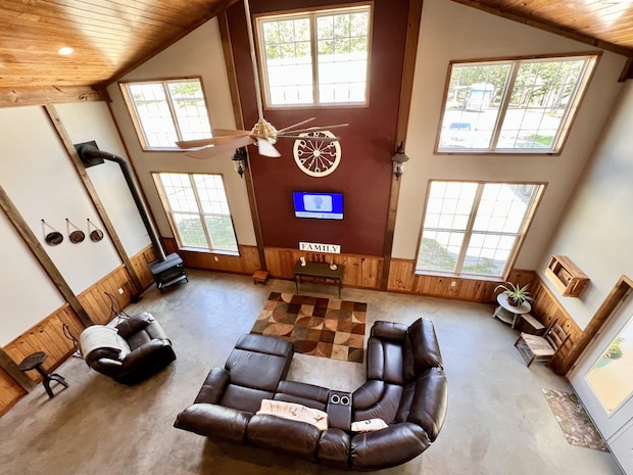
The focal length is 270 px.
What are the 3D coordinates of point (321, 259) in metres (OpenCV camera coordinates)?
(0.10, 0.49, 5.87)

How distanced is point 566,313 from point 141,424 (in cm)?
632

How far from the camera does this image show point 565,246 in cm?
424

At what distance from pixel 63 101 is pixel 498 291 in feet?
27.5

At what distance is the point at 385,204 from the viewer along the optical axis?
4984 millimetres

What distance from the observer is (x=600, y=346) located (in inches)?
139

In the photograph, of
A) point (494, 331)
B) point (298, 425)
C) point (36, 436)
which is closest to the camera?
point (298, 425)

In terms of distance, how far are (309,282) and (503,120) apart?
462 cm

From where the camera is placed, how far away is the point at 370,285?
5.88 meters

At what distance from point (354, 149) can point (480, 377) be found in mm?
4119

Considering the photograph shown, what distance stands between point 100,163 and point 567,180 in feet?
26.2

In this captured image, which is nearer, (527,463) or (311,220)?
(527,463)

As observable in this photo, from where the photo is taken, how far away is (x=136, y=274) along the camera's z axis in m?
5.96

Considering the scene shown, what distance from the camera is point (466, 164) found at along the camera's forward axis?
172 inches

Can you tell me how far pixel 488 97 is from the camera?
4.00m

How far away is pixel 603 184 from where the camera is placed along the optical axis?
3619 millimetres

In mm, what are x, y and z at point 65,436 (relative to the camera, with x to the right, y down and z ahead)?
(-3338, 2649, 3623)

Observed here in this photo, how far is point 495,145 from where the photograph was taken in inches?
167

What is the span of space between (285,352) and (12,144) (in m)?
4.94

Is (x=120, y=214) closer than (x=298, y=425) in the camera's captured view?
No

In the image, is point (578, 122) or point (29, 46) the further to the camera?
point (578, 122)

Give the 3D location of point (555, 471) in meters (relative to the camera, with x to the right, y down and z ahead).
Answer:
(2.74, 2.68, 3.10)

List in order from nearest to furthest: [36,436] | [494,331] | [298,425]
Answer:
[298,425], [36,436], [494,331]
